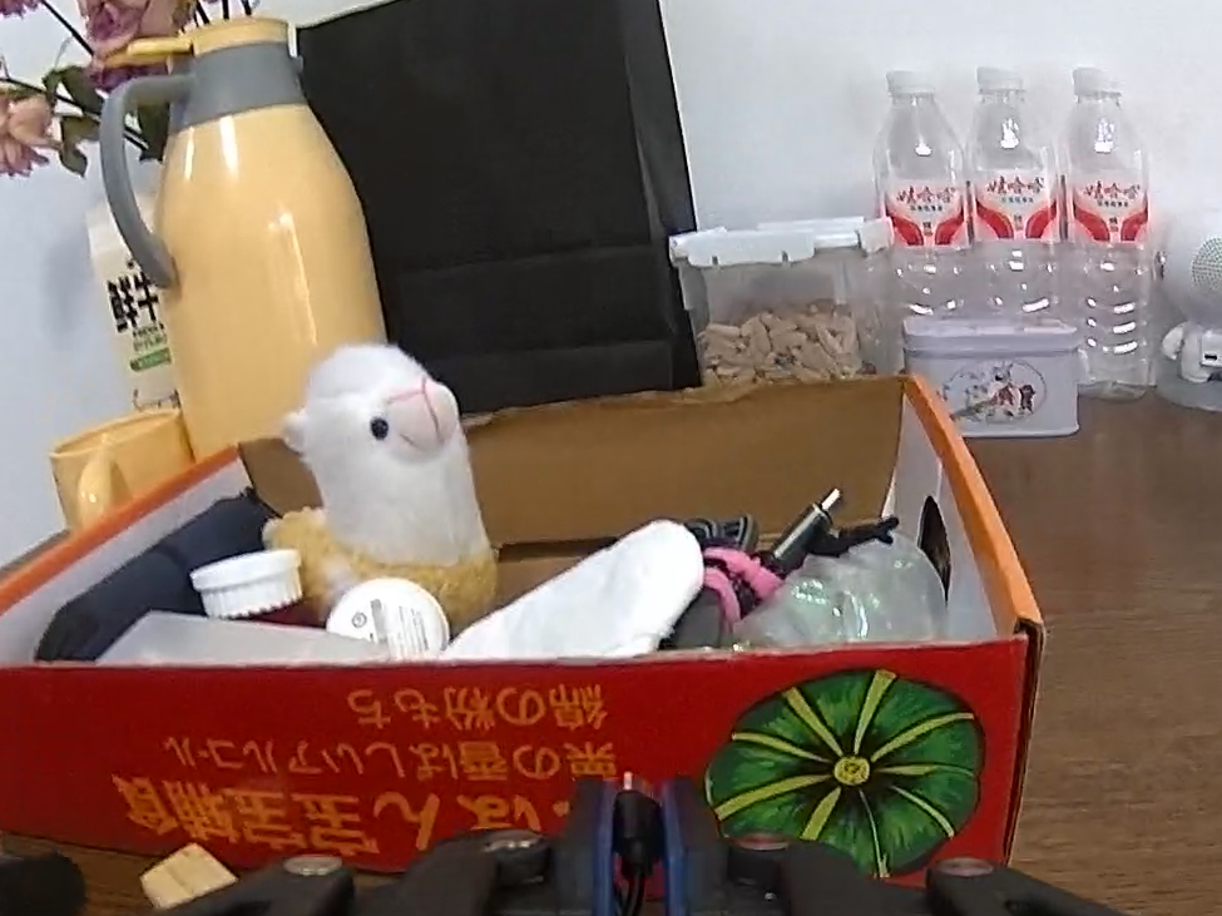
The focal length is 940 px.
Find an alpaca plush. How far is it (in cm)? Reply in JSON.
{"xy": [379, 435], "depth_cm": 28.5}
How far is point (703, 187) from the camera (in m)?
0.63
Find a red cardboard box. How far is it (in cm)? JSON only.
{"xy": [872, 751], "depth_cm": 18.3}
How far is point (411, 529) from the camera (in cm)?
30.0
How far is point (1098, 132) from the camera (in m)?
0.51
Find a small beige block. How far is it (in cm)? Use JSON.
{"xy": [177, 870], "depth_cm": 22.4}
